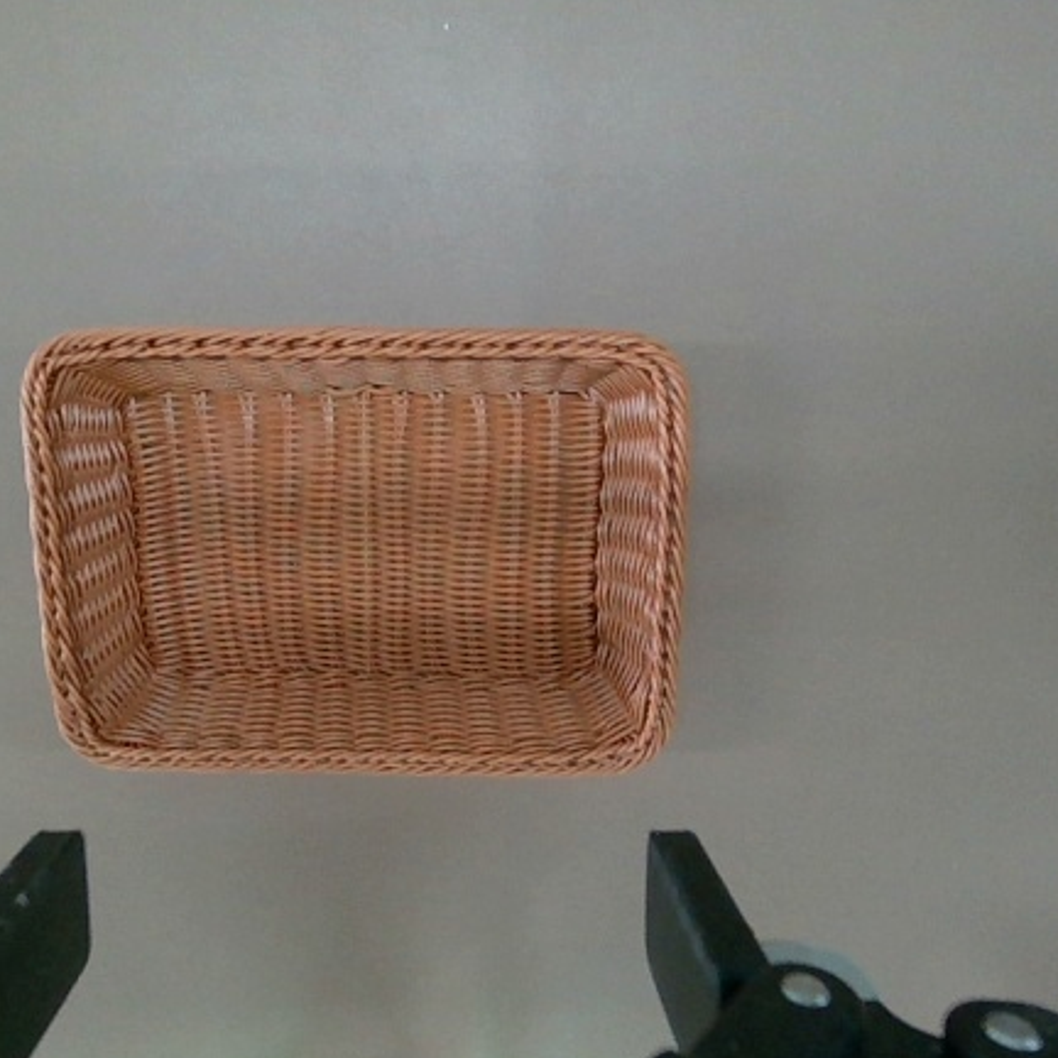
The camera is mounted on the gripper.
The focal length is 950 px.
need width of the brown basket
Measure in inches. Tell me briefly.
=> 9.2 in, roughly.
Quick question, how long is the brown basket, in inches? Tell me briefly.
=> 13.3 in.
